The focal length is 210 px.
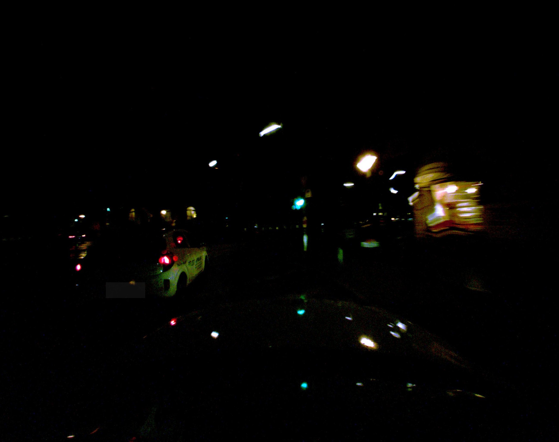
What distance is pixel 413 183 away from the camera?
25.3 feet

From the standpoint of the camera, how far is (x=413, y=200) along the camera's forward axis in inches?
356

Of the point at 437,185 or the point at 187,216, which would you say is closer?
the point at 437,185

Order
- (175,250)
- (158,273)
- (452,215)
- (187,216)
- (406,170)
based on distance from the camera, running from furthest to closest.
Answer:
1. (187,216)
2. (406,170)
3. (452,215)
4. (175,250)
5. (158,273)

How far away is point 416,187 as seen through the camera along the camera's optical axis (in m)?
7.63

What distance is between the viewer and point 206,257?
626 cm

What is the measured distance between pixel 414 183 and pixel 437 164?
907 mm

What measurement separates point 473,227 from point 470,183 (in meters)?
1.46

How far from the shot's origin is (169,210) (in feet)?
108

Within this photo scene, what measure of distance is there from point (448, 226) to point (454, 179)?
2065 mm

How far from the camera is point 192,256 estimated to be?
4788 millimetres

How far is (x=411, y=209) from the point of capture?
9058 mm

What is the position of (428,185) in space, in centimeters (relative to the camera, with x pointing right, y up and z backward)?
(500, 118, -721)

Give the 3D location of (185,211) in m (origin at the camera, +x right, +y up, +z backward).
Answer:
(-15.38, 1.32, -32.89)

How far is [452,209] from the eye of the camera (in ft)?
25.6

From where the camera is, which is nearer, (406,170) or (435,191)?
(435,191)

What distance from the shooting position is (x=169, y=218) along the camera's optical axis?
33.1 meters

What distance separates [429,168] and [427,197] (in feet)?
5.43

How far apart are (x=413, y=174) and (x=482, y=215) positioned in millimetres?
2979

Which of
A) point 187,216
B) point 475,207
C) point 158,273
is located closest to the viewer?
point 158,273

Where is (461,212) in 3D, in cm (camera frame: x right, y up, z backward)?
(666, 28, -784)

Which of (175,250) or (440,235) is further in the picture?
(440,235)

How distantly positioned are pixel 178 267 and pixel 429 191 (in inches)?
368
